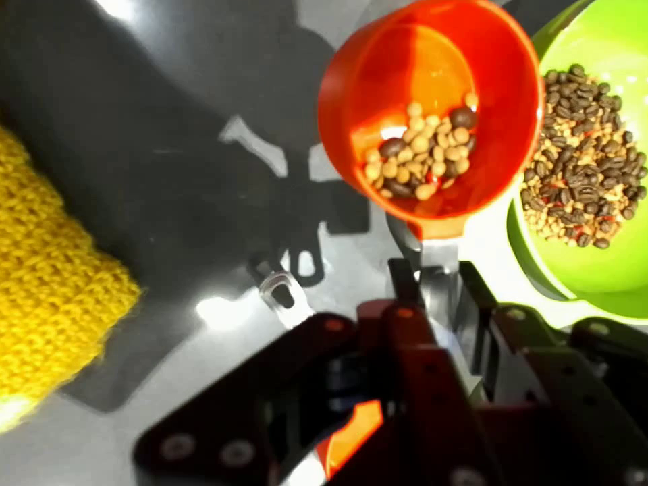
Who's closer to the camera, the spot at [36, 283] or the red measuring cup seen at [500, 81]?
=> The red measuring cup seen at [500, 81] is closer.
Where along the depth axis is the spot at [549, 123], counting from the camera, in millimetres?
=> Its depth is about 309 millimetres.
What's the depth of the spot at [553, 39] in this frame, in millimetres?
=> About 229 millimetres.
